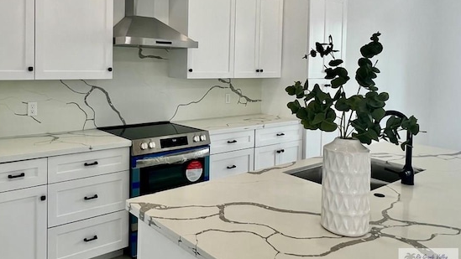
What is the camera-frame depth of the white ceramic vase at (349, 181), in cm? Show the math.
Edge pixels: (347, 138), (344, 236)
Real span parallel to the image plane ≈ 31.6 cm
Apparent span = √((347 - 344)² + (236 - 138)²) = 98 px
Focal length ≈ 380 px
Depth = focal length × real span / apparent span = 380 × 31.6 / 98 = 122.5 cm
